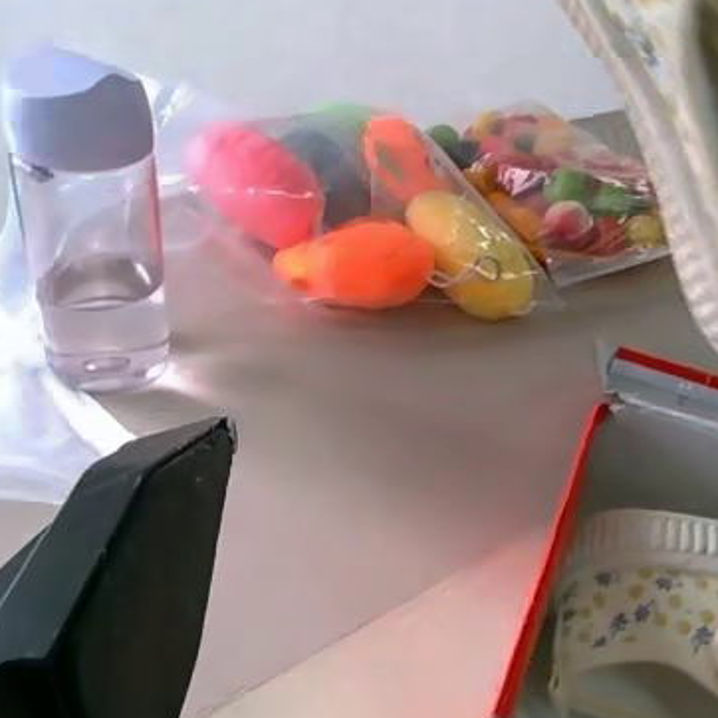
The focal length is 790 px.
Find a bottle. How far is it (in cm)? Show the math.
Position in the image: (74, 114)
Edges: (67, 53), (114, 389)
Apparent size = sqrt((114 - 67)^2 + (389 - 53)^2) = 339 px
Real size: about 13.2 cm
Depth = focal length * real size / apparent size = 790 * 13.2 / 339 = 30.8 cm
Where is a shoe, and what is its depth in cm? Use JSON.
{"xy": [683, 643], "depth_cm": 22.8}
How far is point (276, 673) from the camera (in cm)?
25.4
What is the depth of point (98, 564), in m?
0.065
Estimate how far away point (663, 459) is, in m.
0.275
